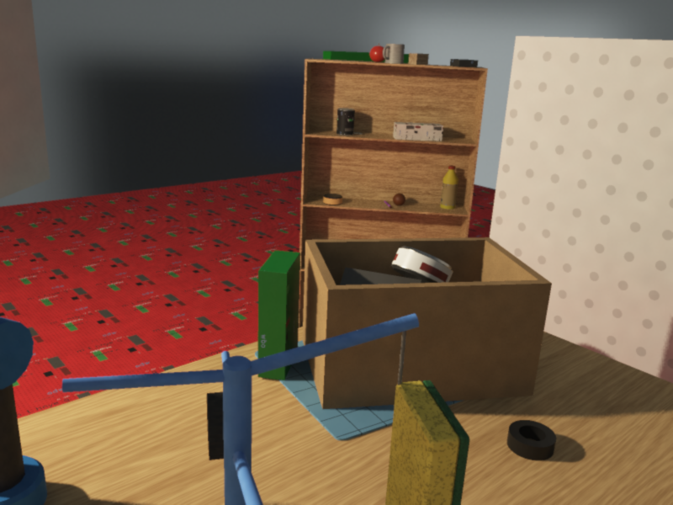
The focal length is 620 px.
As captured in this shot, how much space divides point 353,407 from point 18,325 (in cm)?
42.8

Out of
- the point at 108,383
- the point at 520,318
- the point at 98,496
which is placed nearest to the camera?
the point at 108,383

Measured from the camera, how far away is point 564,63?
1176 mm

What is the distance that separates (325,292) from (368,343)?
89mm

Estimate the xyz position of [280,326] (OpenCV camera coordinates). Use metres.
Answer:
(-0.077, 0.101, 0.850)

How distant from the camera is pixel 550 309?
129.4 centimetres

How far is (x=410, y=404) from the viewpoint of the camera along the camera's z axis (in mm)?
411

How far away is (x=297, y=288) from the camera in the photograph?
908 millimetres

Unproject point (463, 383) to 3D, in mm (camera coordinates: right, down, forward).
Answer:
(172, 178, 841)

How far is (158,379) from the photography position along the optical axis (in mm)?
386

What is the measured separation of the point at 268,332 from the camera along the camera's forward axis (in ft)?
2.81

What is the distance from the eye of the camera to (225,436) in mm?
409

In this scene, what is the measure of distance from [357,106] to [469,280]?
1844mm

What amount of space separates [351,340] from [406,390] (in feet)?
0.18

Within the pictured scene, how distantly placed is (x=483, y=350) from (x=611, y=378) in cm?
24.8

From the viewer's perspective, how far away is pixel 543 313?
0.83m

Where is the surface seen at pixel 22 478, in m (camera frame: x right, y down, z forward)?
(-0.312, 0.225, 0.615)

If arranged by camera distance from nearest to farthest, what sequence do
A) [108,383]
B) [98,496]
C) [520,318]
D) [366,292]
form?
[108,383]
[98,496]
[366,292]
[520,318]

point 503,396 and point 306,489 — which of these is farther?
point 503,396

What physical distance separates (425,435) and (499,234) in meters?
1.03

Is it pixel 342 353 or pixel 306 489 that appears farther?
pixel 342 353

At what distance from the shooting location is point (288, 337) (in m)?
0.88
